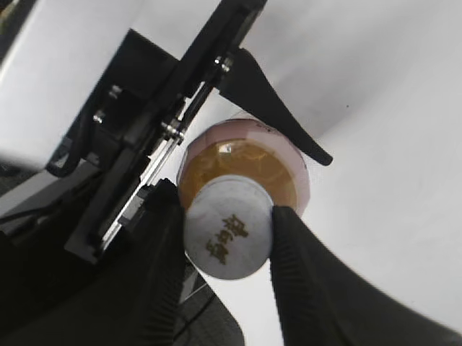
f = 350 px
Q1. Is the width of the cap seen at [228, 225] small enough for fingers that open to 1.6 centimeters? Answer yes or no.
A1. no

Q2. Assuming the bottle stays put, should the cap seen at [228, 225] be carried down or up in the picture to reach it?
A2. up

